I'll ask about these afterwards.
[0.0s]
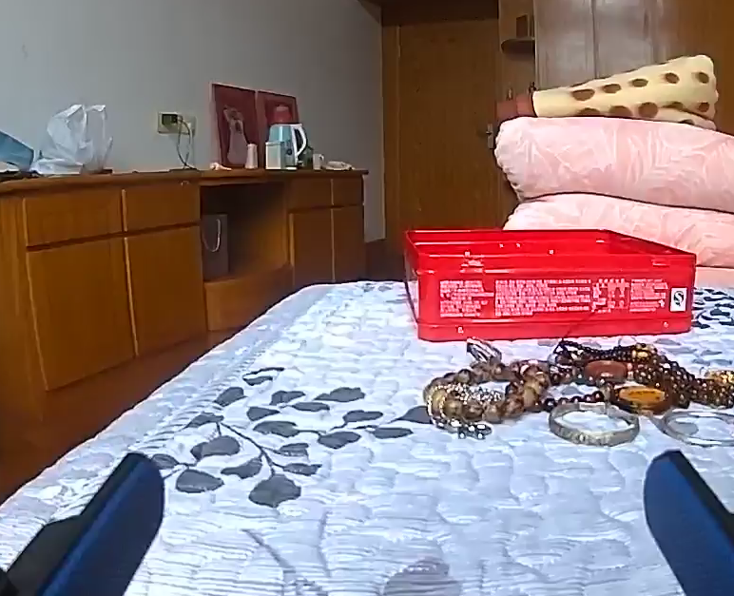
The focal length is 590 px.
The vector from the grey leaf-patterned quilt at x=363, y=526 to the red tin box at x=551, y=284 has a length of 30 cm.
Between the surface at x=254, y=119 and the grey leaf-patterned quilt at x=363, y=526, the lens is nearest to the grey leaf-patterned quilt at x=363, y=526.
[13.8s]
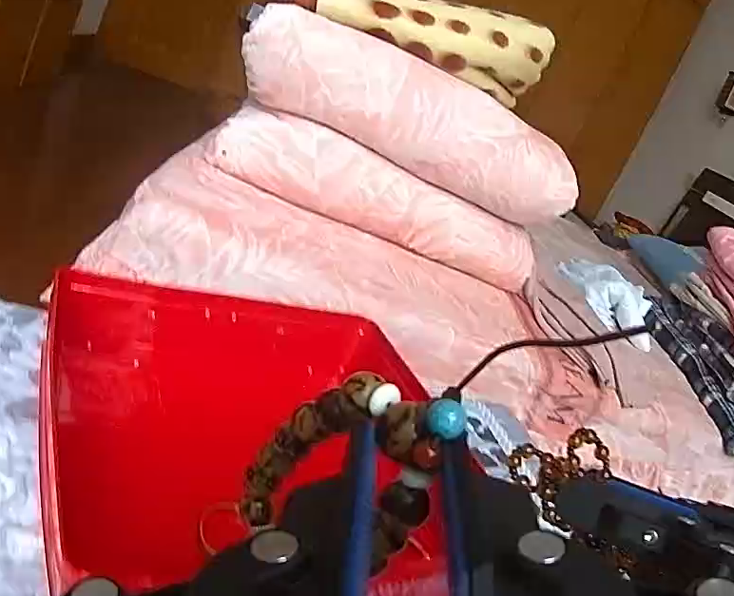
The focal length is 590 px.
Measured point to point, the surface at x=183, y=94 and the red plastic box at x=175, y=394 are 356 cm apart.
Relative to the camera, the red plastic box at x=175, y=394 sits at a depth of 39 cm.
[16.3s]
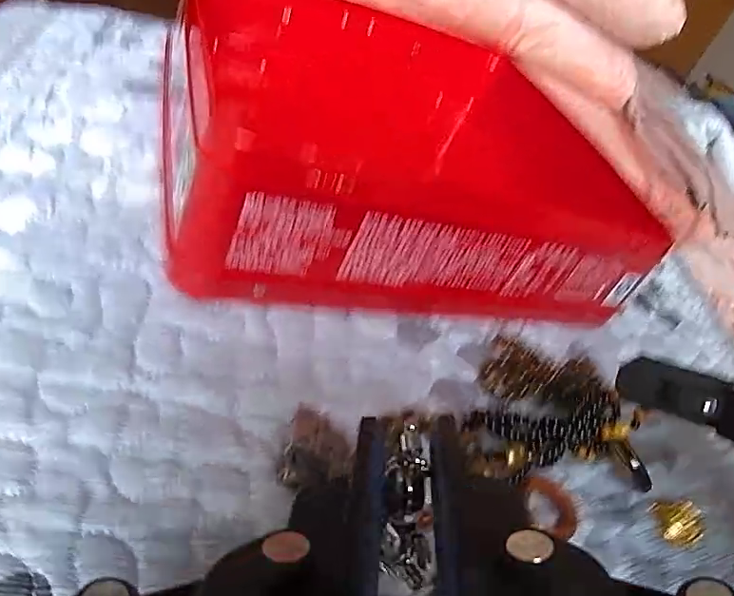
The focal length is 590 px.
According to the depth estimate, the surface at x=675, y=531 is 21 cm from the camera.
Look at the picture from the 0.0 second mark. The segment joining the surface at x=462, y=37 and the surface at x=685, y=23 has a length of 172 cm.
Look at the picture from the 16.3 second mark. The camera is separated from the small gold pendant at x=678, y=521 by 22 cm.
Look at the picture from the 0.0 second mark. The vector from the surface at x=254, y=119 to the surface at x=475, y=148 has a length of 182 cm.
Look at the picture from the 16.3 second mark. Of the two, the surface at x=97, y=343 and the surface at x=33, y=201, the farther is the surface at x=33, y=201.
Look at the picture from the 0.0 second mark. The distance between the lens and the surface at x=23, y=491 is 22 cm.
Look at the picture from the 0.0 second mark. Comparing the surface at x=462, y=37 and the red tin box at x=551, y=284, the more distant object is the surface at x=462, y=37.
